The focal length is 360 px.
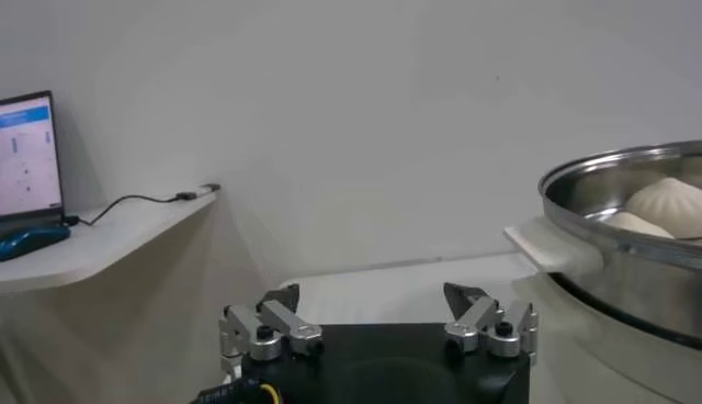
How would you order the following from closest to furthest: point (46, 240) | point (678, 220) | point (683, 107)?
point (678, 220) < point (46, 240) < point (683, 107)

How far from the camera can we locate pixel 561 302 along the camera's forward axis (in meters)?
0.313

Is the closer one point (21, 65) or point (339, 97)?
point (339, 97)

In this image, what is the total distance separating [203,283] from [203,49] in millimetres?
480

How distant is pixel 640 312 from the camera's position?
0.252 metres

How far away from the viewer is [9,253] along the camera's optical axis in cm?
50.0

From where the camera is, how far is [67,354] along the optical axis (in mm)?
885

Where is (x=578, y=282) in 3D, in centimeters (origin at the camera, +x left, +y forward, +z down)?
(-18.3, 29.1, 6.3)

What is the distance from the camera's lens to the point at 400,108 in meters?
0.640

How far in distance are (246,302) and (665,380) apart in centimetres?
71.4

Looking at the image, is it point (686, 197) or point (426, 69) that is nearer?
point (686, 197)

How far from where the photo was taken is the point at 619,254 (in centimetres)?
25.3

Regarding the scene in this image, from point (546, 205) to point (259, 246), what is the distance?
57.4 cm

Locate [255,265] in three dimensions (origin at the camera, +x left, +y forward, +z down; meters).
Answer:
(0.212, 0.767, 0.127)

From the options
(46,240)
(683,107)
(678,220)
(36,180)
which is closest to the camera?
(678,220)

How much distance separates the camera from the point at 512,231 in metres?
0.336

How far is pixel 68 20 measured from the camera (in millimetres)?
676

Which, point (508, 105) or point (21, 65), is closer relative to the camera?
point (508, 105)

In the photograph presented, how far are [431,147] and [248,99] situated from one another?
13.84 inches

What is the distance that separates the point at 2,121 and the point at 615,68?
1142 mm

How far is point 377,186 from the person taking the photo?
687 mm

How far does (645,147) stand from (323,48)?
1.619 feet

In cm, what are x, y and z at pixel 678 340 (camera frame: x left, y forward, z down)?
(-21.4, 23.6, 8.9)
